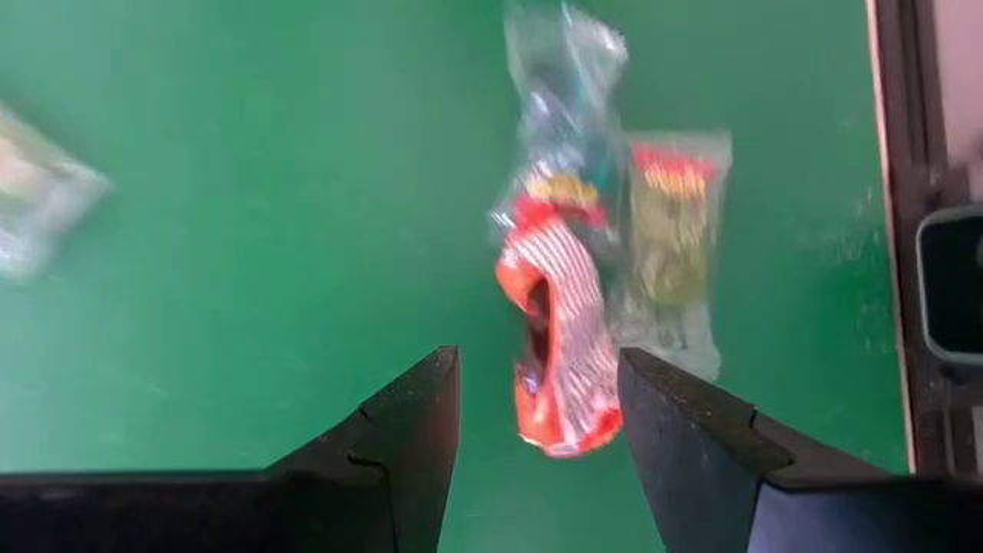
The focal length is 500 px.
Along the direction of approach, how far does the red-and-white striped candy located at x=556, y=341 lie ahead of the tips?

1.9 cm

Compute the lateral displacement of the red-and-white striped candy located at x=556, y=341 from the center of the fingertips.

right: 0.6 cm

